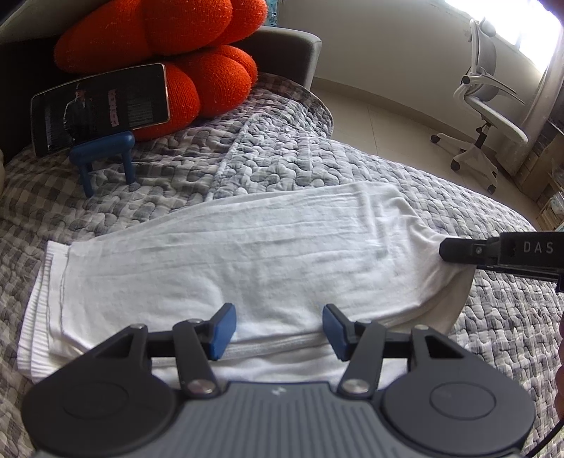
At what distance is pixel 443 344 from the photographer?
7.0 cm

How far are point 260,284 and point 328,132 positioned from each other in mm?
479

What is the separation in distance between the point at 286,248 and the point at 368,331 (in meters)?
0.116

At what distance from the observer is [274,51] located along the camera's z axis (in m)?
0.446

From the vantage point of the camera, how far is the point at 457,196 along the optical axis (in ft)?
1.098

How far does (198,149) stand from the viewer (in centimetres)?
31.5

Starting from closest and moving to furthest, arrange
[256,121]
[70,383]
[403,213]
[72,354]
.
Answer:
[70,383] < [72,354] < [403,213] < [256,121]

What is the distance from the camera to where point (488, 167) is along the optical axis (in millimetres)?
1273

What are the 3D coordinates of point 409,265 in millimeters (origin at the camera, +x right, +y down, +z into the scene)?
(116, 16, 211)

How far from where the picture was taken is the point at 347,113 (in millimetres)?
1519

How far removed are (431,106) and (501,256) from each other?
2.182 meters

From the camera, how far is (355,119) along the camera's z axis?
4.845ft

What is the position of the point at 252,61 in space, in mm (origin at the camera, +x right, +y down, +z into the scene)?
(-47, -345, 398)

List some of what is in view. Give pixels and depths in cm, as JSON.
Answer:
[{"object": "white garment", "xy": [247, 261], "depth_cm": 19.2}, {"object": "small blue stand", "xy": [102, 152], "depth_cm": 21.4}, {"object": "phone", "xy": [99, 106], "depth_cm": 20.5}, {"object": "grey-and-white checked quilt", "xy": [353, 176], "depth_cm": 28.5}]

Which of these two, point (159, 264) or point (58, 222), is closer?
point (159, 264)

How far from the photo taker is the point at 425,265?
208mm

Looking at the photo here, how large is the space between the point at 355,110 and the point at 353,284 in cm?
176.7

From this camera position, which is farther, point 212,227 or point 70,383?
point 212,227
